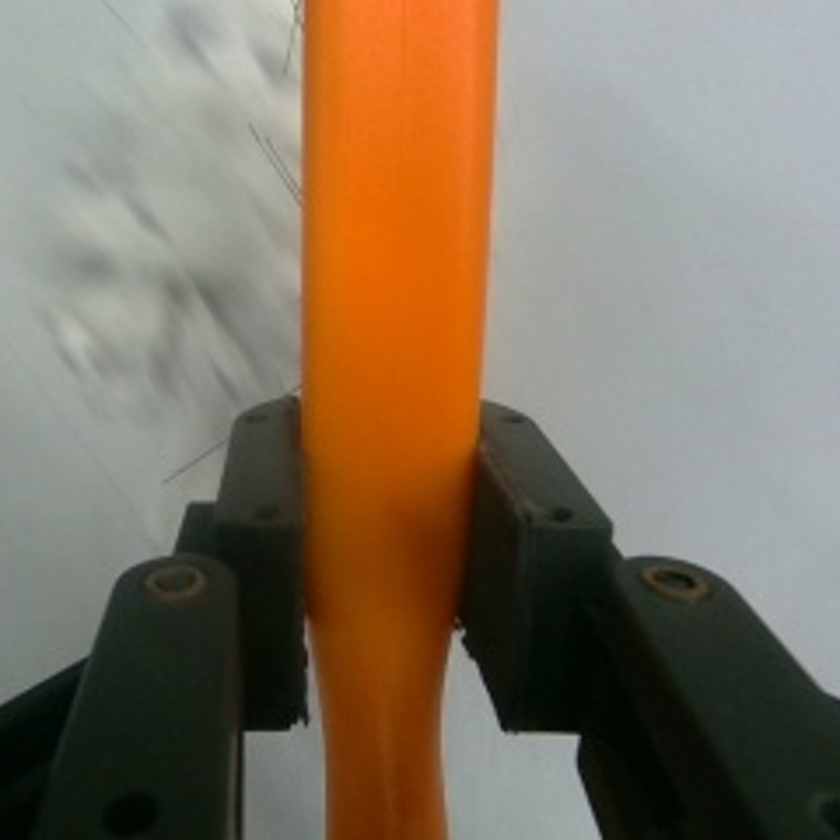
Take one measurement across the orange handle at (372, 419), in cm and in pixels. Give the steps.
Real size ≈ 2.0 cm
Edges: (306, 419), (477, 419)
Size in pixels = 477 − 306 = 171 px
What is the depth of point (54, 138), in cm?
23.6
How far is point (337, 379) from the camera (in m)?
0.088
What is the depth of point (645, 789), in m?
0.065
